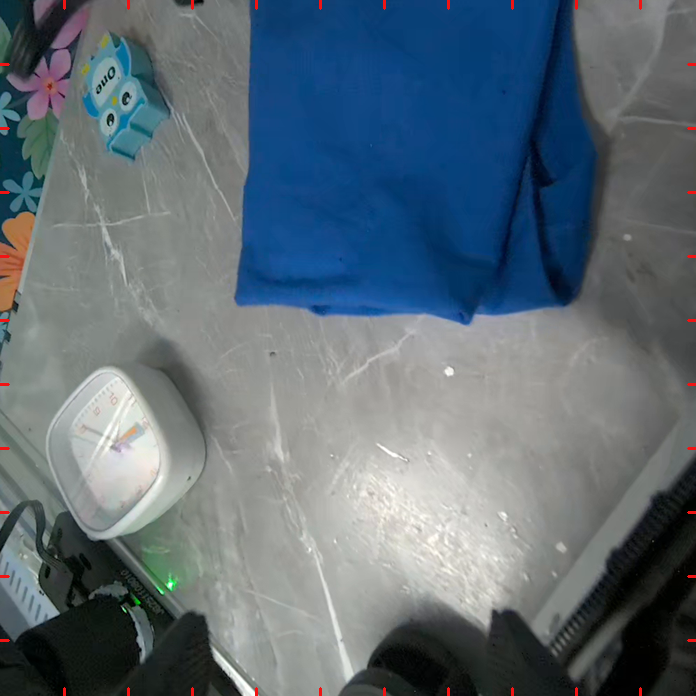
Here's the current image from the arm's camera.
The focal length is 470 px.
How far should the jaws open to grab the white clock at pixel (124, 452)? 0.100 meters
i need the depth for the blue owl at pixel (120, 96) 0.314 meters
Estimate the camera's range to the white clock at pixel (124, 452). 0.302 meters
